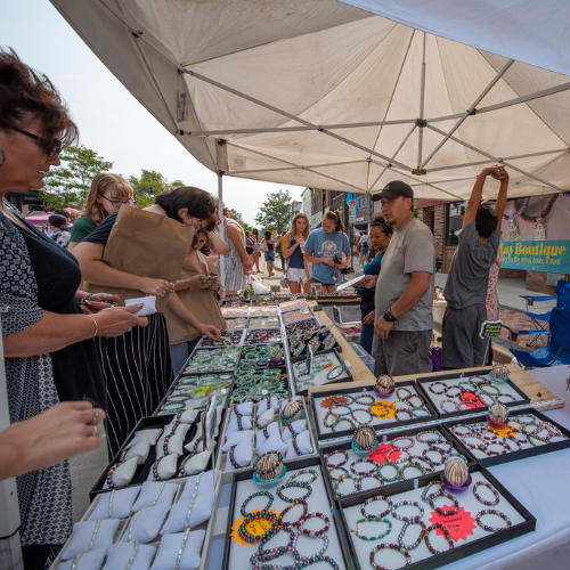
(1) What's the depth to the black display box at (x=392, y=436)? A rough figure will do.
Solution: 1.1 m
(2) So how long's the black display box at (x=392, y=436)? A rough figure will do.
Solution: 0.4 m
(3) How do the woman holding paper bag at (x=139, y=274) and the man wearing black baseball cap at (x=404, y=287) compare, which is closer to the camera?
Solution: the woman holding paper bag
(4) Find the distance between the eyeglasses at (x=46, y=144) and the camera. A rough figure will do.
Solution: 0.9 m
